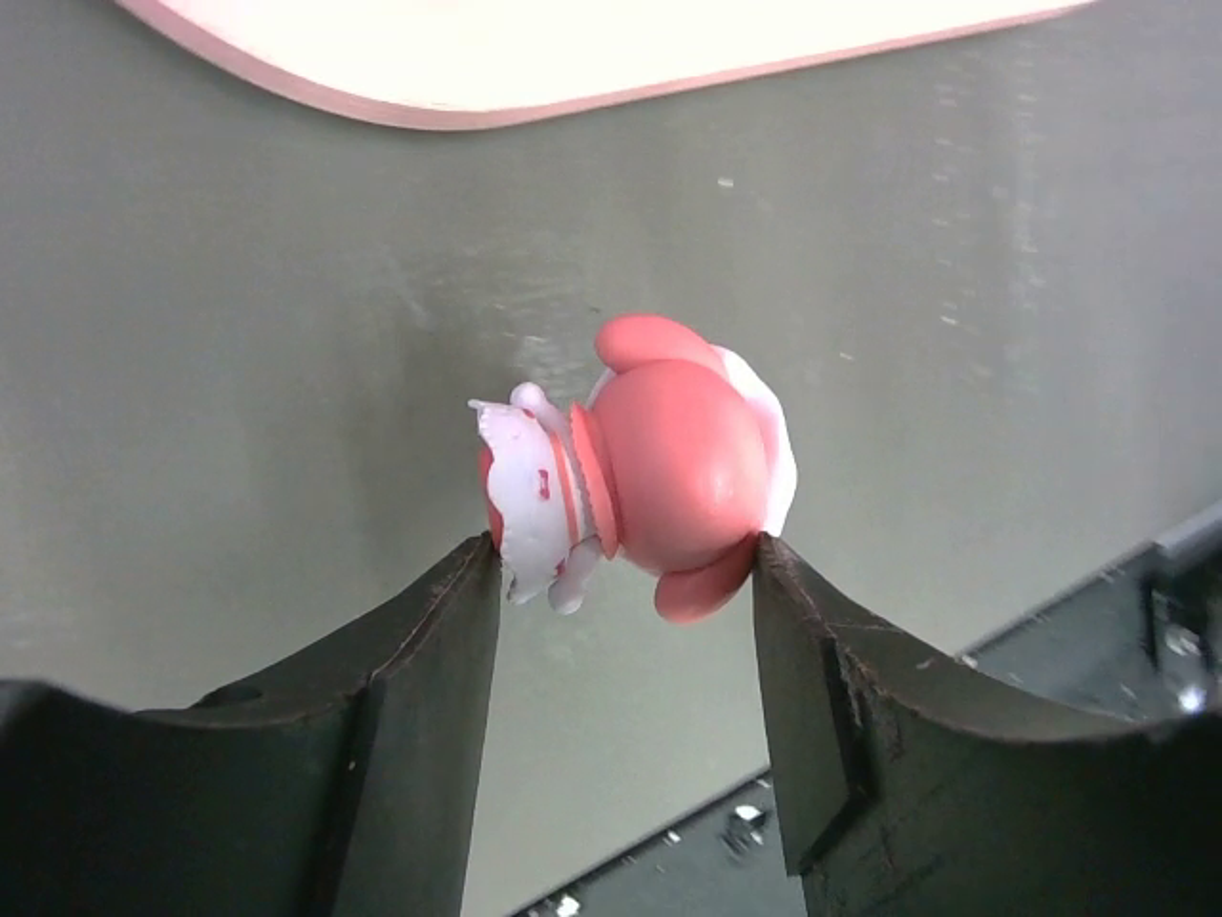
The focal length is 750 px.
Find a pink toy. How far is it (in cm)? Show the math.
Position in the image: (673, 469)
Endpoints: (603, 329), (672, 619)
Apparent span = sqrt((672 - 603)^2 + (619 - 329)^2) = 298 px
Physical span ≈ 5.8 cm
Depth = focal length * physical span / apparent span = 750 * 5.8 / 298 = 14.6 cm
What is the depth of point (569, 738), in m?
0.216
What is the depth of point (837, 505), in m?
0.261
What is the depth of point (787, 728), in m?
0.113
